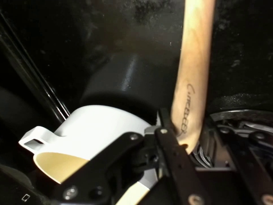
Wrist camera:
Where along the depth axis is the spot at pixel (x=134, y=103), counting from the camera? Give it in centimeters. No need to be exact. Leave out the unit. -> 37
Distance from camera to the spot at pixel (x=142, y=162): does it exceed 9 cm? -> Yes
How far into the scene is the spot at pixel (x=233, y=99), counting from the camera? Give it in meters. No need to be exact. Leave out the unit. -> 0.28
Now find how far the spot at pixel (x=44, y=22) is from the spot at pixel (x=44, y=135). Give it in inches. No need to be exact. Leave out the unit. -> 6
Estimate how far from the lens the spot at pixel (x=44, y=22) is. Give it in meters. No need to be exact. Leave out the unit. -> 0.29
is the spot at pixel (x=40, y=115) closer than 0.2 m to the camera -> No
